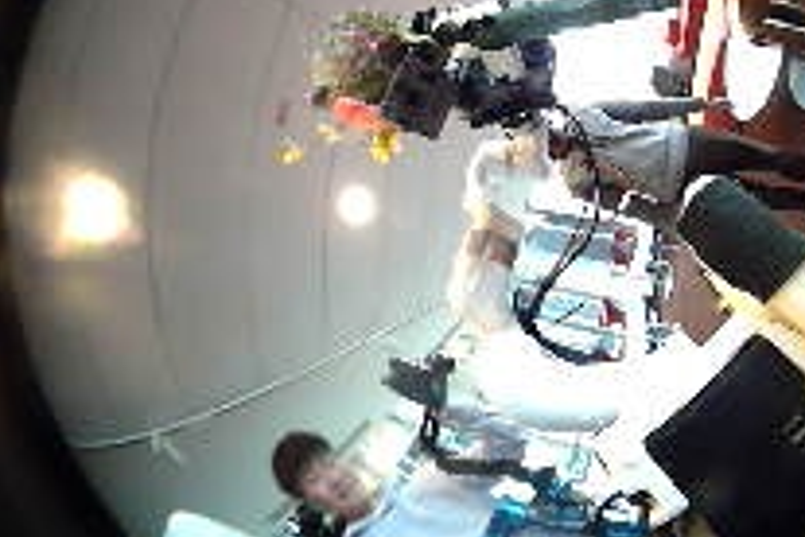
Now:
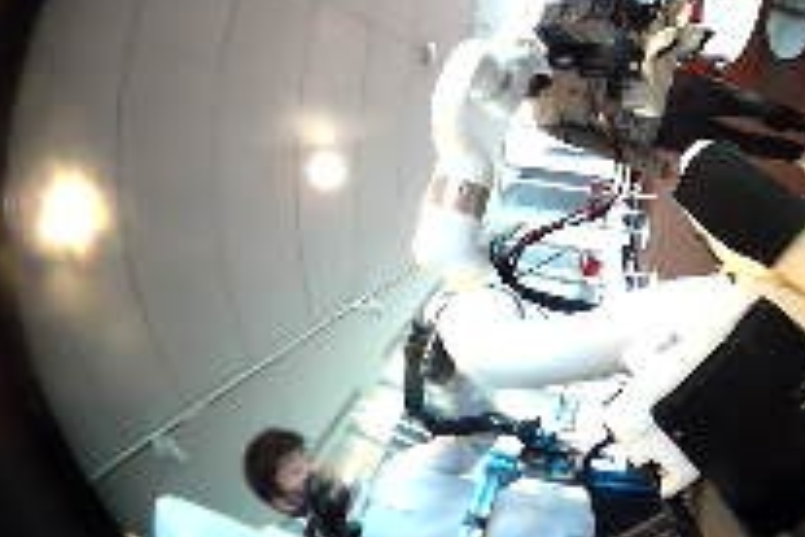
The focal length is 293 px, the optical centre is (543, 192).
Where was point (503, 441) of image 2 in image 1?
[515, 487]
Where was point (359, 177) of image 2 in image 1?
[388, 215]
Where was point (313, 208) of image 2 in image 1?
[340, 241]
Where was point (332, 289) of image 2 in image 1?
[352, 321]
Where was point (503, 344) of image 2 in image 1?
[530, 396]
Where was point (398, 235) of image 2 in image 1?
[421, 274]
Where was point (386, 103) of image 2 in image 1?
[419, 146]
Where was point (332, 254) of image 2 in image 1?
[355, 288]
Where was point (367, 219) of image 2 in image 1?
[392, 257]
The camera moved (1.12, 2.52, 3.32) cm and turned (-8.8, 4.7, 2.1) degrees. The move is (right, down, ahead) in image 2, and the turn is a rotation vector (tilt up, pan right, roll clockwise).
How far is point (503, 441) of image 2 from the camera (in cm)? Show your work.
In image 1: (515, 487)
Lens distortion: too large to triangulate
Depth by eye ≈ 54.3 cm
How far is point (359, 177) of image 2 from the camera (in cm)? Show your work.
In image 1: (388, 215)
Lens distortion: too large to triangulate
Depth by eye ≈ 208.8 cm
